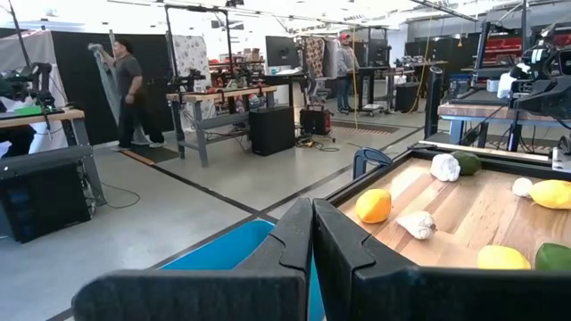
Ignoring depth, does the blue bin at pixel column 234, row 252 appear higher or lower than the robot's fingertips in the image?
lower
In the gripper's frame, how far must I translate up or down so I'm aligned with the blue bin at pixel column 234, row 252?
156 mm down
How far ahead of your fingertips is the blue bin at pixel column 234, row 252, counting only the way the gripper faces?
181 mm
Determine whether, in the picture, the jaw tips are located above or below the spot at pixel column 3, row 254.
above
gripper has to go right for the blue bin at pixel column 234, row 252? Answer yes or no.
no
